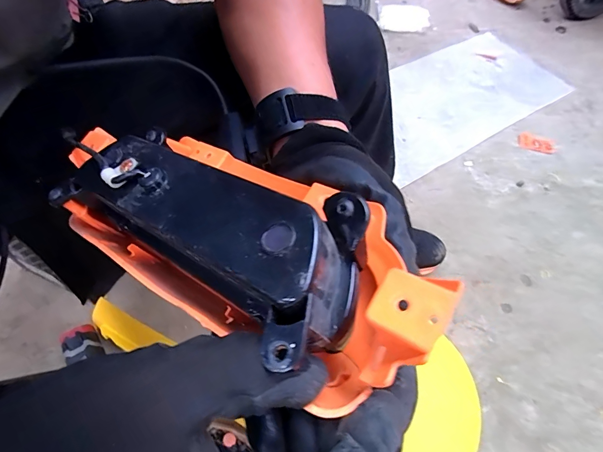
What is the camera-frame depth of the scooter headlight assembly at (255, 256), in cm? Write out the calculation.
Edges: (66, 133), (391, 384)
True size across the view ≈ 20.3 cm
Size in pixels = sqrt((391 - 66)^2 + (384 - 133)^2) = 411 px
Focal length ≈ 360 px
Depth = focal length * true size / size in pixels = 360 * 20.3 / 411 = 17.8 cm
